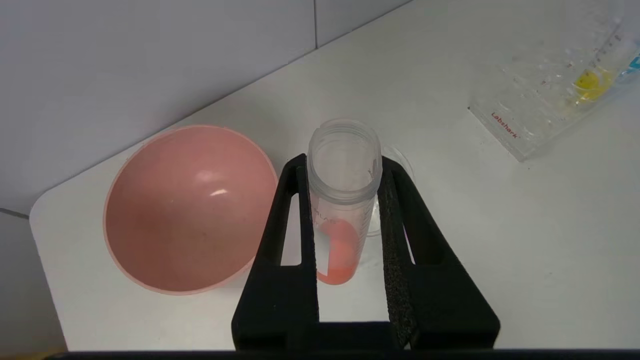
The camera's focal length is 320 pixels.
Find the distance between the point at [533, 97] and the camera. 36.5 centimeters
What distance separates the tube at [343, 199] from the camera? 11.6 centimeters
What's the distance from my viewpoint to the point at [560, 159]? 36.3 centimeters
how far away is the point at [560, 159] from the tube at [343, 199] 36.6 centimeters
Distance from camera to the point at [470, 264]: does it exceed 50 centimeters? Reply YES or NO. NO
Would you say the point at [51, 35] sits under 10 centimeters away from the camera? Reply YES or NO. NO
